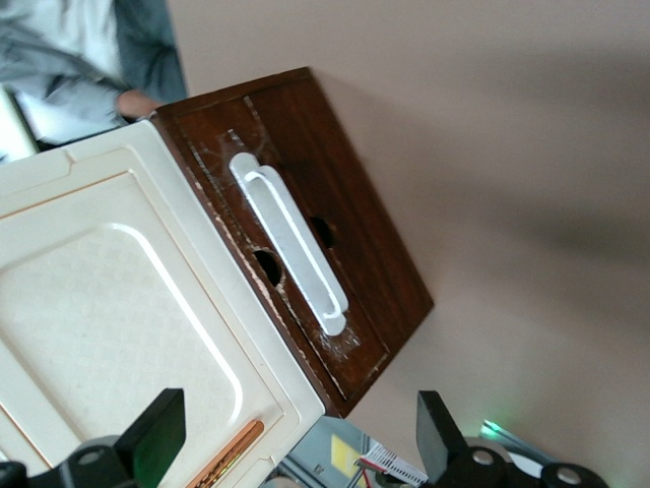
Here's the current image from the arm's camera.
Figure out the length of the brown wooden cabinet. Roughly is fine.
About 13 inches.

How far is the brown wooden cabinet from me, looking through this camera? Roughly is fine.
About 17 inches.

